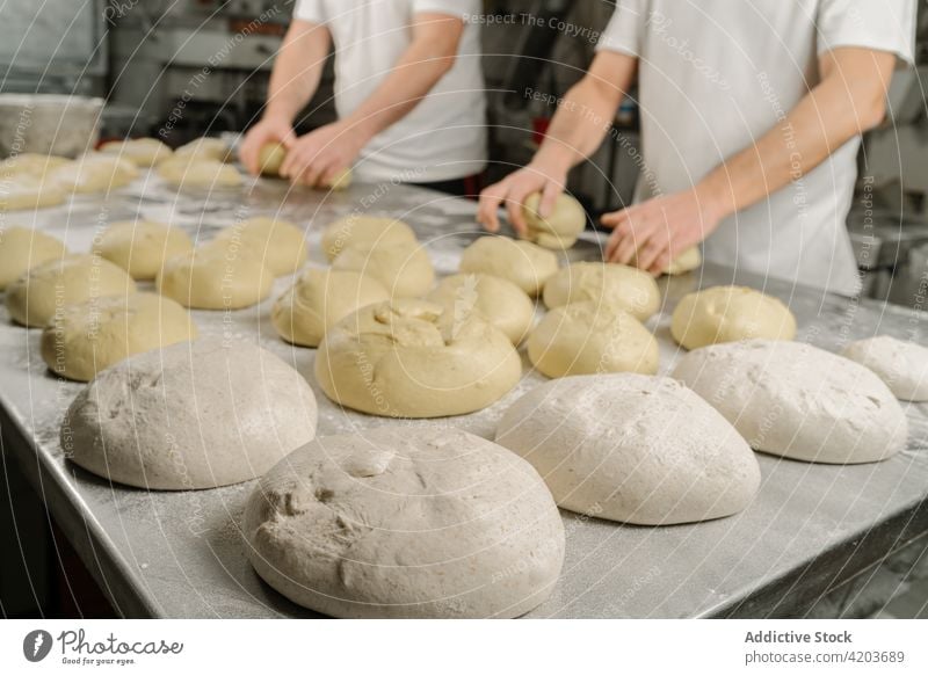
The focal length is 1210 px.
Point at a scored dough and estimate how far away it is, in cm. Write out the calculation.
Position in the image: (406, 527)
Opposite edges: (246, 517), (564, 538)
Size in pixels = sqrt((564 - 246)^2 + (538 - 517)^2) = 319 px
Real size: about 24.0 cm
Distance = focal length * real size / size in pixels = 1210 * 24.0 / 319 = 91.0 cm
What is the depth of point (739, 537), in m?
1.008
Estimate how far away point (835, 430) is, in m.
1.127
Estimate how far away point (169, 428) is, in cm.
104.7
